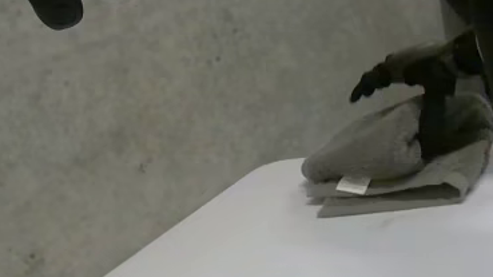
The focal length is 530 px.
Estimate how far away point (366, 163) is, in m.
0.610
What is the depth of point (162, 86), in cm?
84.3
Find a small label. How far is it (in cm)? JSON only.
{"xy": [350, 185], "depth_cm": 62.7}
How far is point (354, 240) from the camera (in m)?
0.543
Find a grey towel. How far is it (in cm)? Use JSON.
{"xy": [377, 147], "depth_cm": 59.2}
